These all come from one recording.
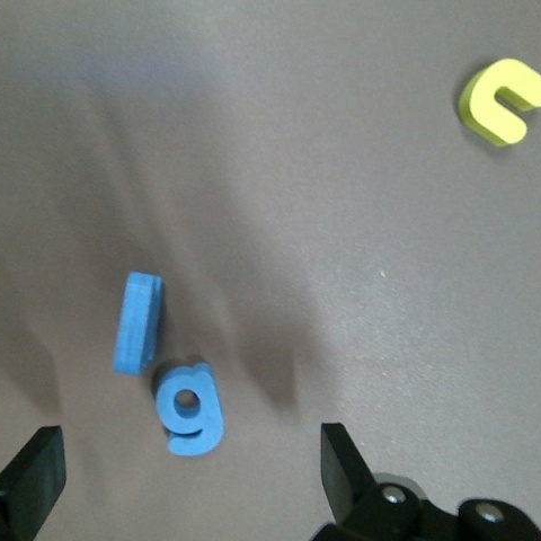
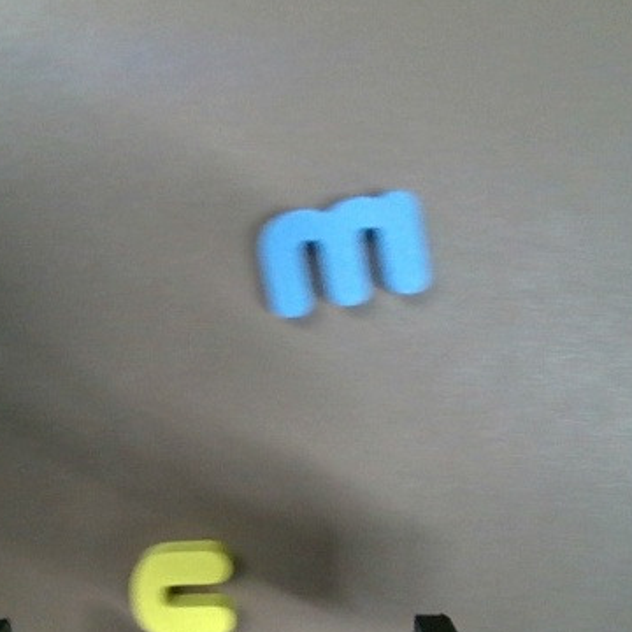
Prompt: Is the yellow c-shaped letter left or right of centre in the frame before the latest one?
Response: right

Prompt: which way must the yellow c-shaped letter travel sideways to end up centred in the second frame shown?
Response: right

